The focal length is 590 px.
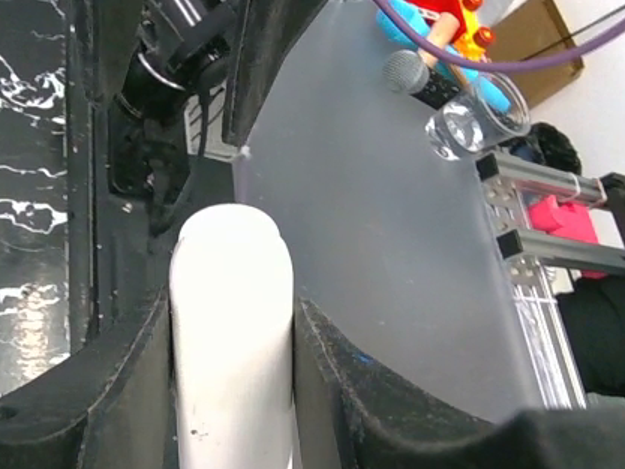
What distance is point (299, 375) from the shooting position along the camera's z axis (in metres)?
0.129

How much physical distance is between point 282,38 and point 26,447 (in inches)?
5.09

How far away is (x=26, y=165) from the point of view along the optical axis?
0.414m

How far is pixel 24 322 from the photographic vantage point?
0.373 m

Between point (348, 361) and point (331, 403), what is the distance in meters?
0.012

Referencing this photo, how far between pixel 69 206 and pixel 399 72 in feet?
1.440

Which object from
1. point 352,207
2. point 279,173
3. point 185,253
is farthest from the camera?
point 352,207

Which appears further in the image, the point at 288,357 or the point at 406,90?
the point at 406,90

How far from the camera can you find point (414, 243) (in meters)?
0.654

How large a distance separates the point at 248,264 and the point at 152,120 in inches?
15.39

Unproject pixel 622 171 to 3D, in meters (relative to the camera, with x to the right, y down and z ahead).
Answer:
(1.091, -0.223, 2.216)

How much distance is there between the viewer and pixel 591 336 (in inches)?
35.92

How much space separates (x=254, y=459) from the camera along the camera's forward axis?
5.41 inches

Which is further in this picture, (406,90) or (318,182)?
(406,90)

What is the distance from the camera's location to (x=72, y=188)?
43.1 centimetres

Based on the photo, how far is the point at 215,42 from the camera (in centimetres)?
40.3

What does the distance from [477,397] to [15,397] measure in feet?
1.964

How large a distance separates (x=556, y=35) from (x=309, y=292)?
2241mm

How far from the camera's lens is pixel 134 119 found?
0.479 metres

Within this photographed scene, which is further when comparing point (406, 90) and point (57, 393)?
point (406, 90)

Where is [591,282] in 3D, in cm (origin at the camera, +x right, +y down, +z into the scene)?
(42.1, 7.3, 94.8)

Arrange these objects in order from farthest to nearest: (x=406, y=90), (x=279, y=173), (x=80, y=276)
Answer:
(x=406, y=90) > (x=279, y=173) > (x=80, y=276)

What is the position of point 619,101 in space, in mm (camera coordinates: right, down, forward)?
(1096, -479, 2245)
